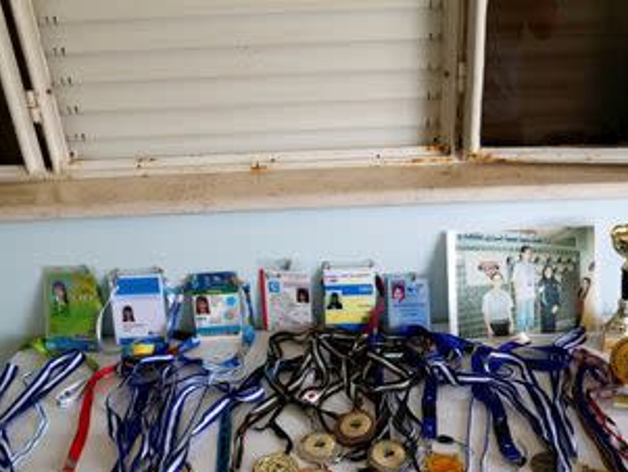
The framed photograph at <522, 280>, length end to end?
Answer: approx. 0.8 ft
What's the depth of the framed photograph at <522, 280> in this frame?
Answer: approx. 4.7 ft
